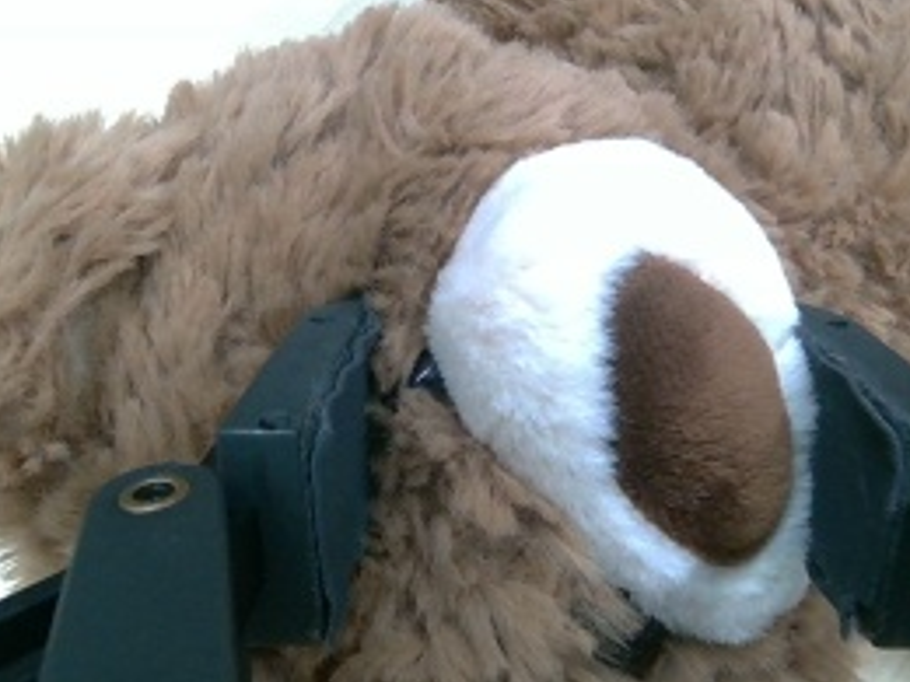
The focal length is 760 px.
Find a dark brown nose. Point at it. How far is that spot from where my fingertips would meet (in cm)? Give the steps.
Where the fingertips would meet: at (571, 372), depth: about 11.4 cm
Dark brown nose: at (694, 410), depth: about 8.5 cm
Ahead = object depth - fingertip depth = 8.5 - 11.4 = -2.9 cm
Right of the fingertips: about 1.1 cm
Down from the fingertips: about 0.2 cm
Total distance = sqrt(ahead^2 + right^2 + down^2) = sqrt((-2.9)^2 + 1.1^2 + 0.2^2) = 3.1 cm
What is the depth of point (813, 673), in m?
0.093
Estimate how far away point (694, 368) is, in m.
0.086
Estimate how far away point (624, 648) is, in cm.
8.8
